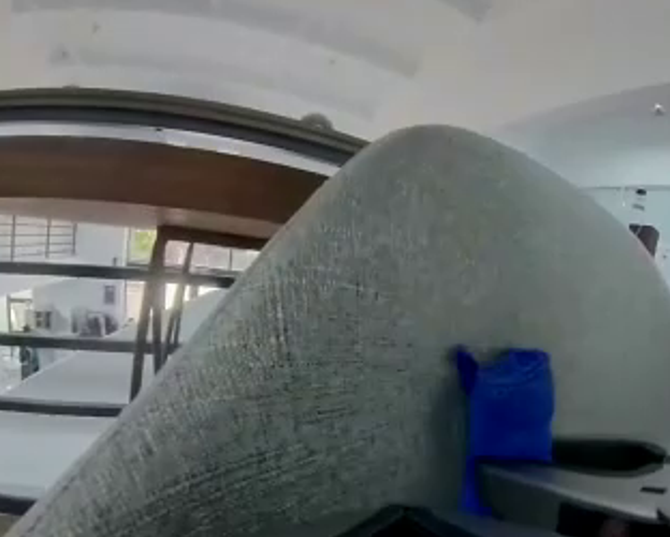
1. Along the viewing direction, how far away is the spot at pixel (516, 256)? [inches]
About 5.9in.
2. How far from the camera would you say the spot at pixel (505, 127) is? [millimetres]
Somewhere near 2721mm.
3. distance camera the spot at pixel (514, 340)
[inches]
Looks like 5.5in.
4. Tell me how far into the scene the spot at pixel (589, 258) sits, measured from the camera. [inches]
Around 6.7in.
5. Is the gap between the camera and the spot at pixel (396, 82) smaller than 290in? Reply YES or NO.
YES
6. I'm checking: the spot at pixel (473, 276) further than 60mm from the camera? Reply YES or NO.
YES
